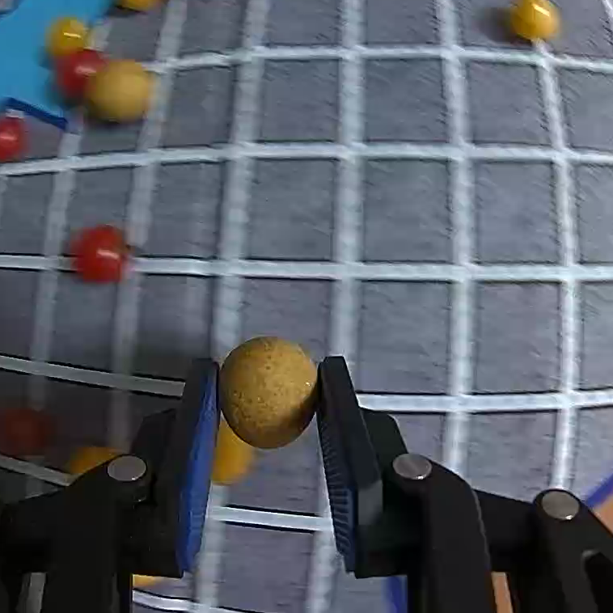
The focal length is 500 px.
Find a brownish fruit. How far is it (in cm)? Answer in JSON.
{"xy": [266, 377], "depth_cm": 10.3}
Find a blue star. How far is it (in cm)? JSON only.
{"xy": [5, 56], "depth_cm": 22.6}
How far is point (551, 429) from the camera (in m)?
0.138
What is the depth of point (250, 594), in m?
0.145
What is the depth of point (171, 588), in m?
0.150
